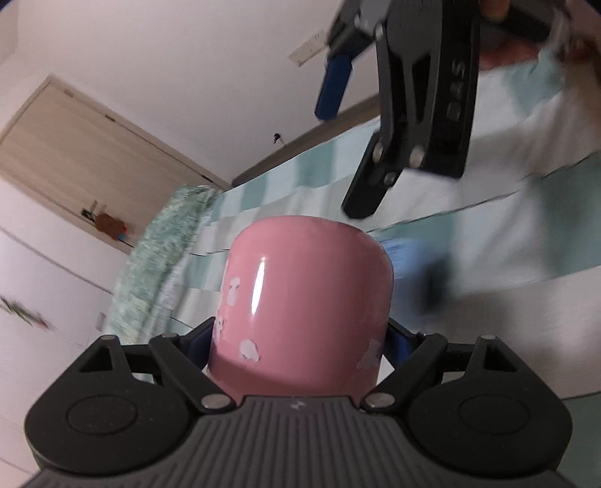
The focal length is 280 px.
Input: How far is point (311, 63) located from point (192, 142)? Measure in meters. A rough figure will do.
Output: around 1.19 m
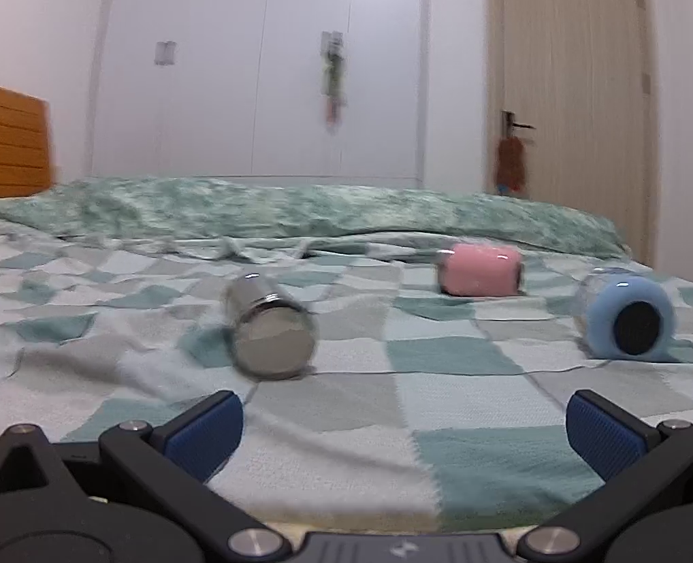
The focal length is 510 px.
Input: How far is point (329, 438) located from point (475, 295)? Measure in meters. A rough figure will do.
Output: around 0.50 m
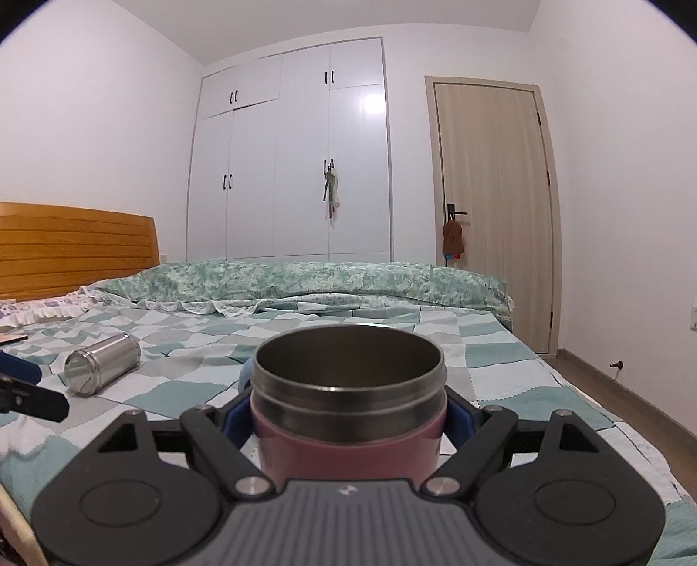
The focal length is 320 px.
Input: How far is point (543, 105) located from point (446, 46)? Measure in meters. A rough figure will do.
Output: around 0.89 m
